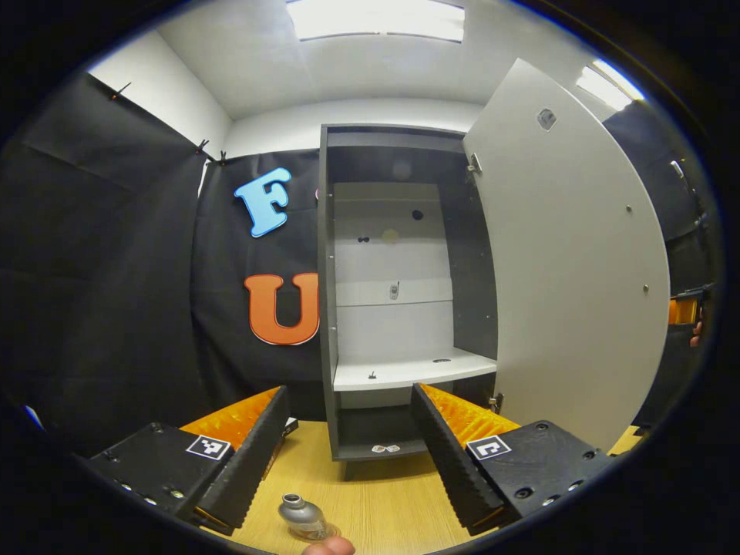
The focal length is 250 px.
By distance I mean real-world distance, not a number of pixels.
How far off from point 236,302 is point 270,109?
5.389 ft

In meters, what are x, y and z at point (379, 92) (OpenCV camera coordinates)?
(0.091, -1.458, 1.260)

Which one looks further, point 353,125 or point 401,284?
point 401,284

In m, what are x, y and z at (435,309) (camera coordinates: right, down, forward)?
(0.188, 0.104, 0.688)

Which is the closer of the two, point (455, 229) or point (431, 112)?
point (455, 229)

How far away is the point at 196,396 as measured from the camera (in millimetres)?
661

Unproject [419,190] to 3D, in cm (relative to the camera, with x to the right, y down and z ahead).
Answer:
(16.4, -32.0, 74.8)

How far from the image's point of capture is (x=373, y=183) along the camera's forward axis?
29.08 inches

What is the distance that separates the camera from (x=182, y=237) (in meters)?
0.74

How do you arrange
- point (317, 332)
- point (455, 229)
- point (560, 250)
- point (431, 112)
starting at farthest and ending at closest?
point (431, 112) > point (317, 332) > point (455, 229) > point (560, 250)

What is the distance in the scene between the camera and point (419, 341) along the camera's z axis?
67.1 cm

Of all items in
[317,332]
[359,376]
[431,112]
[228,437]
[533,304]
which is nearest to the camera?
[228,437]

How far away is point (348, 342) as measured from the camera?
65.5 centimetres

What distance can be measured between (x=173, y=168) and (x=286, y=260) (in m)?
0.69

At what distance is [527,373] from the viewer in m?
0.34

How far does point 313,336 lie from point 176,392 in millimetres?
588

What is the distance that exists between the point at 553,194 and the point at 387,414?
0.66 metres

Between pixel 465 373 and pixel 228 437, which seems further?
pixel 465 373

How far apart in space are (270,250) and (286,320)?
11.94 inches

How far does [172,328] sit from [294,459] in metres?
0.64

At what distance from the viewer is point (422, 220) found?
731mm

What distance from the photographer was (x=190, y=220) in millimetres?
790

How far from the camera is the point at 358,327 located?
26.11 inches
